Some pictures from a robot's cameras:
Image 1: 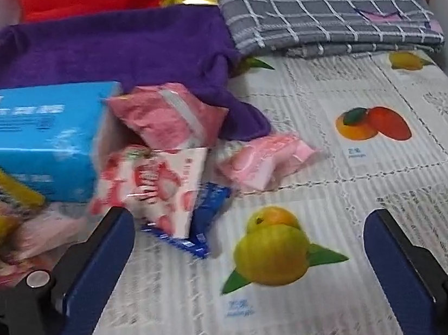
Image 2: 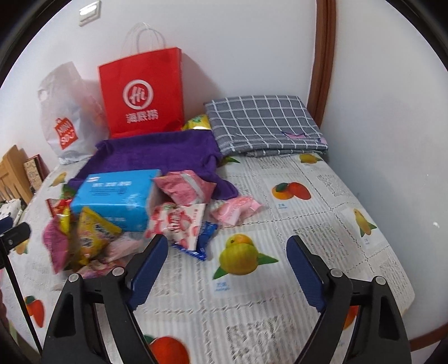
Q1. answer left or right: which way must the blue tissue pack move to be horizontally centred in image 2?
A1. Right

